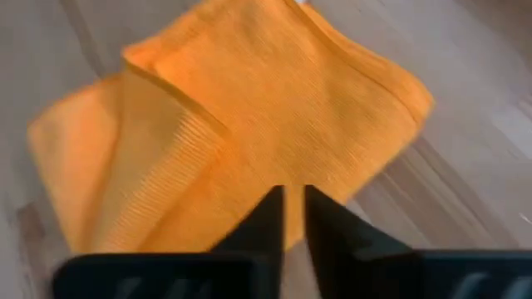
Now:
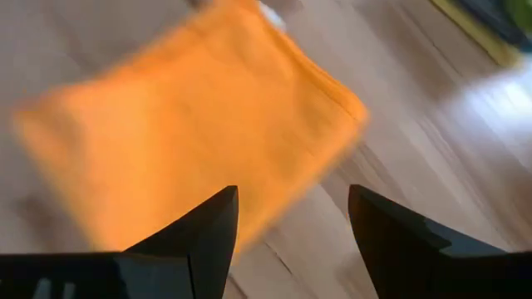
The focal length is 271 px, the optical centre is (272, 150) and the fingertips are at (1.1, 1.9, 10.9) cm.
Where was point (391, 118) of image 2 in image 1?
[466, 102]
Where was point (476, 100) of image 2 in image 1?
out of view
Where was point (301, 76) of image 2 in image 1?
[332, 57]
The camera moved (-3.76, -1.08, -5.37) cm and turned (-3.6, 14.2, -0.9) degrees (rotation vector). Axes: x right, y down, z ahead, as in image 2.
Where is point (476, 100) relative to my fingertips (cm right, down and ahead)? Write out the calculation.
Match in image 1: out of view, so can't triangulate
Depth by eye ≈ 24.3 cm
Right of the camera ≈ 18.5 cm
Down from the camera ≈ -4.5 cm
From the fingertips = (right, down, depth) - fingertips = (18.5, -4.5, 24.3) - (1.1, 1.9, 10.9) = (17.4, -6.4, 13.4) cm
If I closed now, would that point be between the fingertips? no
